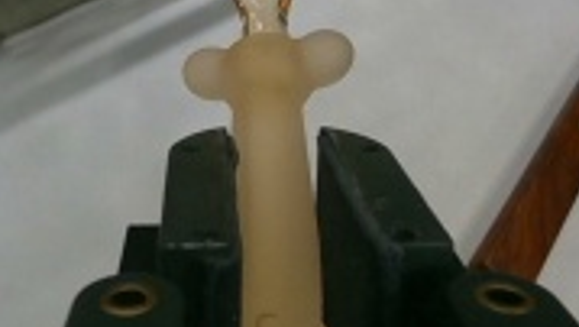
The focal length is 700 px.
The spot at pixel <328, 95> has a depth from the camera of 21.2 centimeters.
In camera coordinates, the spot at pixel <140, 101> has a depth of 19.5 centimeters.
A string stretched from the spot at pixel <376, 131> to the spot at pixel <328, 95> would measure 1.8 centimeters.
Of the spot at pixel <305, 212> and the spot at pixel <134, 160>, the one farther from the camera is the spot at pixel <134, 160>.
